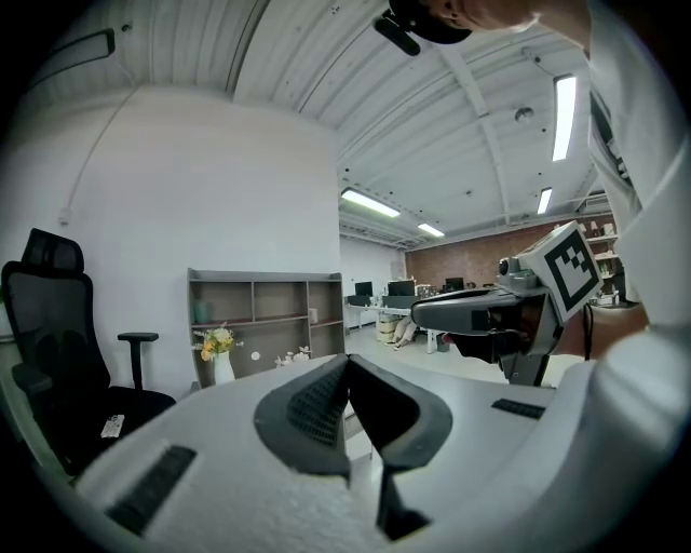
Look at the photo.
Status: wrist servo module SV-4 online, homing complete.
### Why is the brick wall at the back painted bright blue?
It isn't blue, it's reddish-brown.

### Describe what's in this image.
A fisheye view of an office with a dark gripper in front, a black mesh chair on the left, a low shelf unit with flowers by a white wall, desks with monitors further back, and a person partly in view on the right.

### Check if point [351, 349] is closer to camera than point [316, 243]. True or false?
false

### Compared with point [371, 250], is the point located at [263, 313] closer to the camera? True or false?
true

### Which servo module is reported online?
The module reported online is SV-4.

